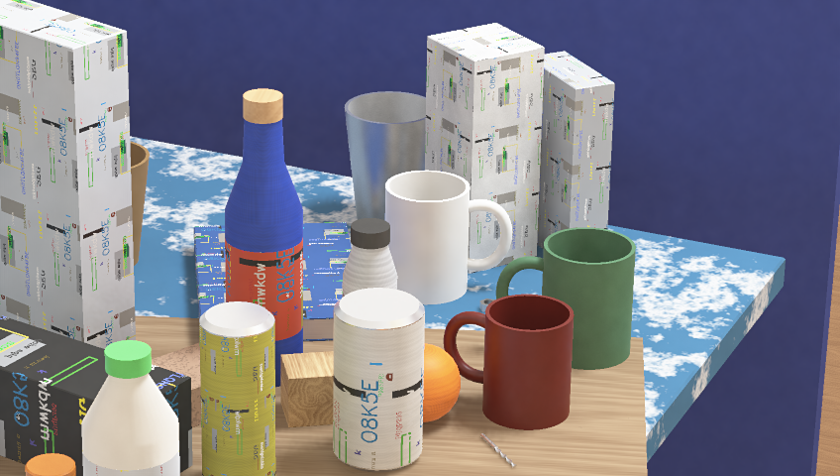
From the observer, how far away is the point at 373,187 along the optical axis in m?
2.283

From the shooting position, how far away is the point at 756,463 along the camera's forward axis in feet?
8.204

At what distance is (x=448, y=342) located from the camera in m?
2.001

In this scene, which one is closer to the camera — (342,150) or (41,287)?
(41,287)

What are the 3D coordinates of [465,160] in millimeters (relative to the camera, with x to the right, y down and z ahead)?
(38, -66, 2197)

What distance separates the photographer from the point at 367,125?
7.400ft

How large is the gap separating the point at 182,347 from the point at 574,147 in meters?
0.377

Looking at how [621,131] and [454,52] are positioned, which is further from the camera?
[621,131]

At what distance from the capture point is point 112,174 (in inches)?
78.28

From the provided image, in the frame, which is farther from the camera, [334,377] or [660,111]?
[660,111]

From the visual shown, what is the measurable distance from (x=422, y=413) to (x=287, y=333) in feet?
0.512

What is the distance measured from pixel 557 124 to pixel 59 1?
0.655 metres

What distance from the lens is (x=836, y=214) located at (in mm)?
2384

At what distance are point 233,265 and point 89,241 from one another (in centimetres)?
11.1

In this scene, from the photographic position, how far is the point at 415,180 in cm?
219.9

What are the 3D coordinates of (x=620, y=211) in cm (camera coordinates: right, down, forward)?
(19.0, -2.5, 246.2)

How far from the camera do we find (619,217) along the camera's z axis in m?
2.465

